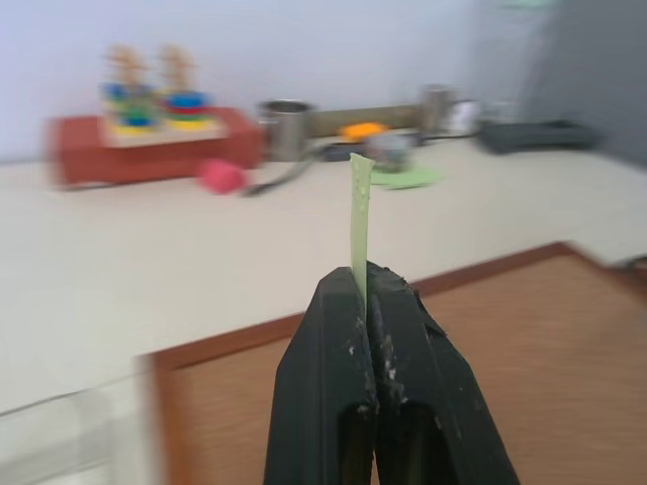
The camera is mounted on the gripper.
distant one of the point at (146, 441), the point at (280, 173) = The point at (280, 173).
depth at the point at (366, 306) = 7.5 cm.
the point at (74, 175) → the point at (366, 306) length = 54.7 cm.
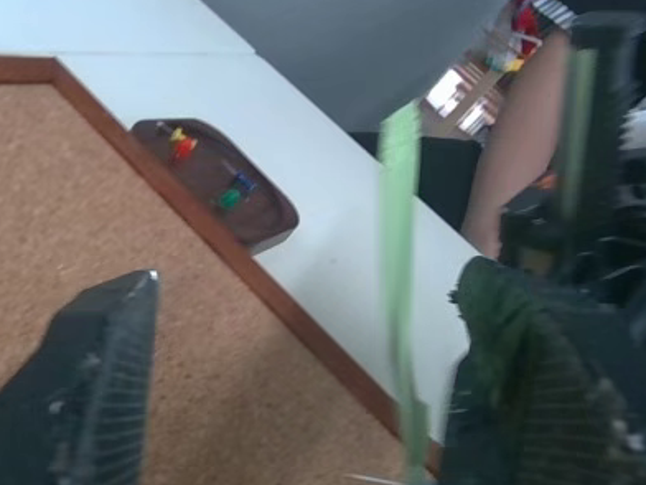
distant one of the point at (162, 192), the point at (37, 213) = The point at (162, 192).
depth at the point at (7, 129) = 23.8 cm.
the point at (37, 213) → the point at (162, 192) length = 7.3 cm.
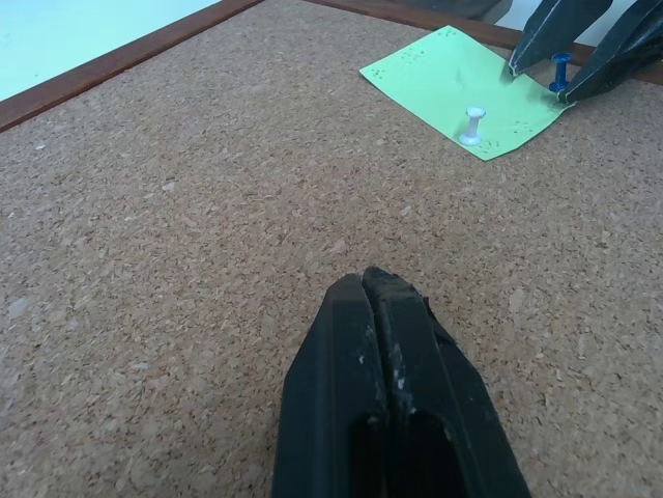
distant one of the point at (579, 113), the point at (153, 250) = The point at (579, 113).
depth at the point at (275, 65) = 18.5 cm.
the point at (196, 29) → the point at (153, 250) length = 15.3 cm.
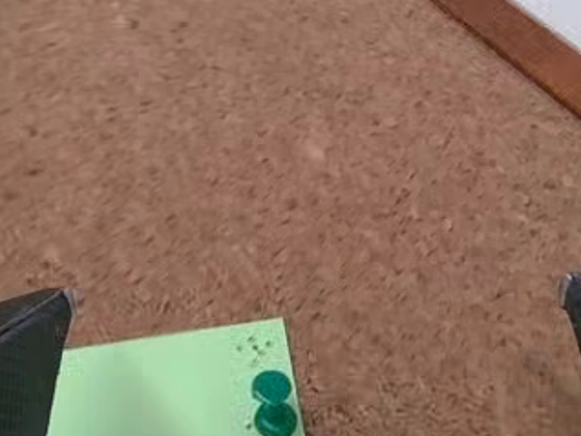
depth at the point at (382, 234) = 15.7 cm.
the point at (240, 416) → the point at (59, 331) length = 4.3 cm.
